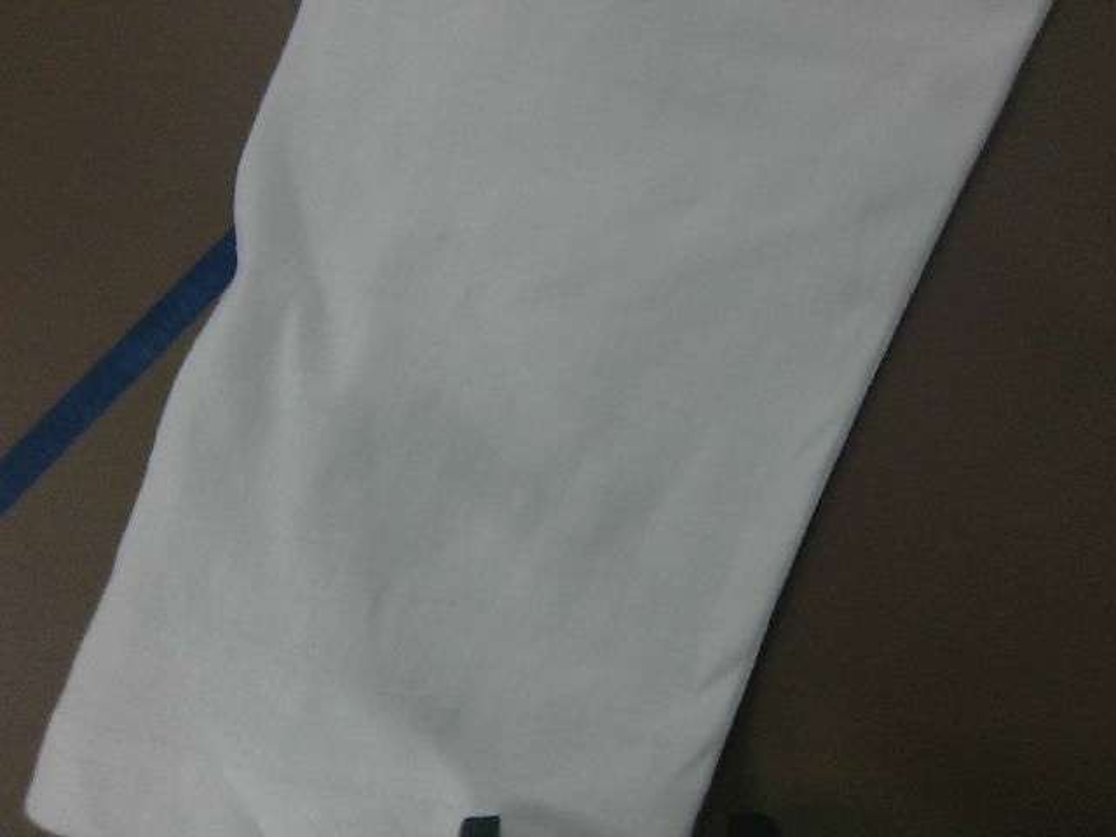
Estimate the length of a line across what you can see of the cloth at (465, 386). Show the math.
Real size ≈ 13.6 cm
Endpoints: (220, 303), (812, 505)
Size in the image = √((812 − 220)² + (505 − 303)²) = 626 px
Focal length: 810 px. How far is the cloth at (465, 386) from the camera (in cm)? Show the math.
Depth = focal length × real size / size in the image = 810 × 13.6 / 626 = 17.6 cm
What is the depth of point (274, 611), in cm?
16.9
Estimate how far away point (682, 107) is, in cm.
18.5
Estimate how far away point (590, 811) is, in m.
0.158
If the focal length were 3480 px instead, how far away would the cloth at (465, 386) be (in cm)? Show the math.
Depth = focal length × real size / size in the image = 3480 × 13.6 / 626 = 75.6 cm
